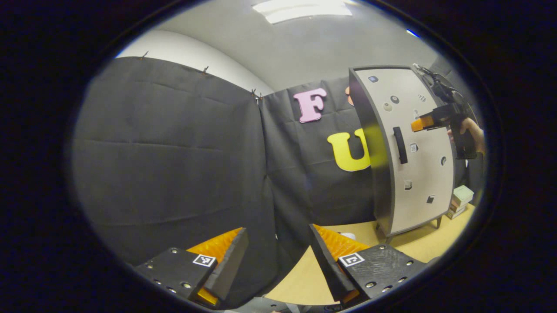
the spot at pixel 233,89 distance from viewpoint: 1022 millimetres.
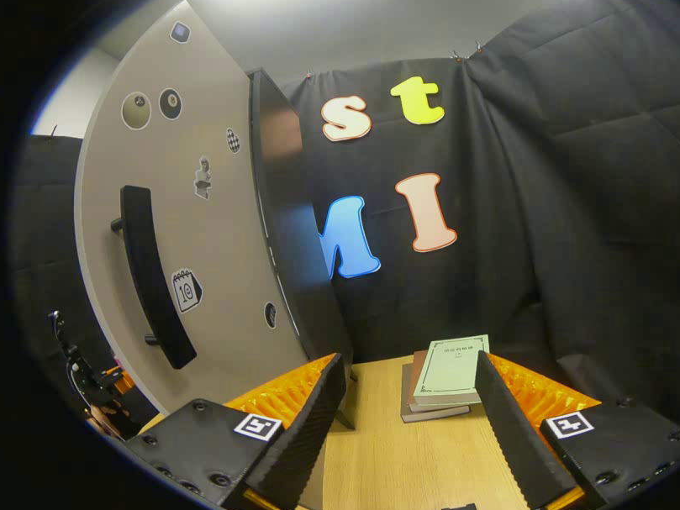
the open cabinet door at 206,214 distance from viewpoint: 288 millimetres.
